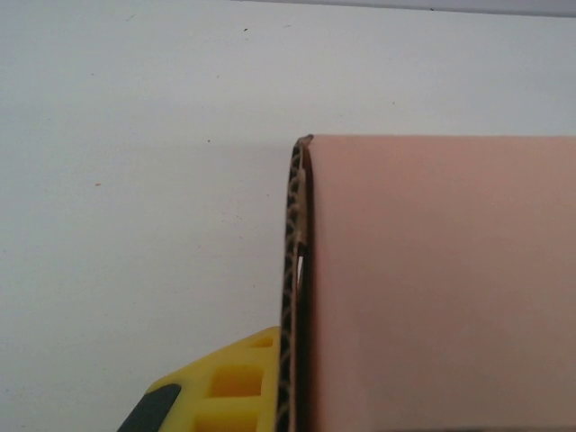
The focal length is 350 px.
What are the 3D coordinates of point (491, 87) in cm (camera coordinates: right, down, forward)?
(20.7, -12.8, 35.0)

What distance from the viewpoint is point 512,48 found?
38.9 cm

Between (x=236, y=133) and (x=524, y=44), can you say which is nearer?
(x=236, y=133)

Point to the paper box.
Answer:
(432, 288)

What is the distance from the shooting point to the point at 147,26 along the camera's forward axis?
1.104 ft

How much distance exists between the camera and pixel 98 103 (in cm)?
27.9

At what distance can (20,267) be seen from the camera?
20.7 centimetres

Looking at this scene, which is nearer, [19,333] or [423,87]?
[19,333]

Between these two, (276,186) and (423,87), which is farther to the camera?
(423,87)

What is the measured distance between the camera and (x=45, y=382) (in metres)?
0.18

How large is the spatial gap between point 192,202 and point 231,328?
90mm

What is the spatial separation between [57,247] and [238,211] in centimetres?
11.5

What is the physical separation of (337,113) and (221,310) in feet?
0.63

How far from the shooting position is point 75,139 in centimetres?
25.9

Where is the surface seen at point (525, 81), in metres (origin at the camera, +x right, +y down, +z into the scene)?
(0.248, -0.139, 0.361)

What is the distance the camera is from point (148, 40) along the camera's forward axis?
327mm

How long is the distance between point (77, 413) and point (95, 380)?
16 millimetres

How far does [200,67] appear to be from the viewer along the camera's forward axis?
1.034 feet
